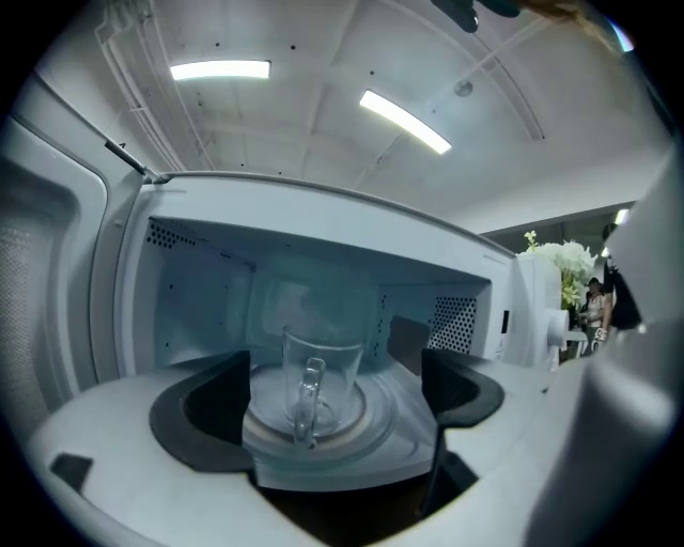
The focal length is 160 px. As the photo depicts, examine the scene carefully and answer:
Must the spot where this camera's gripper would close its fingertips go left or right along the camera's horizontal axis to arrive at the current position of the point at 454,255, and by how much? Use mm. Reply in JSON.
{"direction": "right", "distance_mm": 76}

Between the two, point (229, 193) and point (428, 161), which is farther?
point (428, 161)

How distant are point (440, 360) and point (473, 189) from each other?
3.648 metres

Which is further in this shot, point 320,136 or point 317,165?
point 317,165

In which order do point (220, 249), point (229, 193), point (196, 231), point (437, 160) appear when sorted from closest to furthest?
point (229, 193), point (196, 231), point (220, 249), point (437, 160)

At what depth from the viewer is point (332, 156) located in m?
3.221

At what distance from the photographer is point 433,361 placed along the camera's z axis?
0.084 metres

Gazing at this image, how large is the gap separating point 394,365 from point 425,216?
238 millimetres

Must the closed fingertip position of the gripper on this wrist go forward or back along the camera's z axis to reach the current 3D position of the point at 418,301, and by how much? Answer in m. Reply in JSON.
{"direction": "forward", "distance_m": 0.110}

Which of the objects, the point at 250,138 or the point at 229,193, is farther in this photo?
the point at 250,138

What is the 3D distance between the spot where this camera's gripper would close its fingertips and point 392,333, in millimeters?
190

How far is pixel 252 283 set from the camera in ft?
1.023

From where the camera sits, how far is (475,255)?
0.110 metres

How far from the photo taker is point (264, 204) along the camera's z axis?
0.086m

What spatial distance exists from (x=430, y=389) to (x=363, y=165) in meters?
4.237

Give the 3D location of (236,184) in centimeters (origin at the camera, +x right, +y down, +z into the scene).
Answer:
(-6.6, -5.6, 8.3)

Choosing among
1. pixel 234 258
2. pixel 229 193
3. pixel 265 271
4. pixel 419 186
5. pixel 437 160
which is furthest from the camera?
pixel 419 186

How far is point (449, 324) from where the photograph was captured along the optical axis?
0.505 feet

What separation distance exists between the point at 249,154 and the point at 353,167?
263.0 cm

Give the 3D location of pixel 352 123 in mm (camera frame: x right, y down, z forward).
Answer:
(183, -2746, 2306)

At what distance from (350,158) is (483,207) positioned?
9.612ft

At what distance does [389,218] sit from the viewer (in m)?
0.098

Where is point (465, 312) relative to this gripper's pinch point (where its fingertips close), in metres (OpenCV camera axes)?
(0.116, -0.014, 0.027)

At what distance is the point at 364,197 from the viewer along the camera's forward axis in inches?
3.70

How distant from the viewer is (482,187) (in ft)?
7.042

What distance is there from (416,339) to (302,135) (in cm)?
393.4

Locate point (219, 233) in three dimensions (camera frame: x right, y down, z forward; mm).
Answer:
(-94, -31, 105)
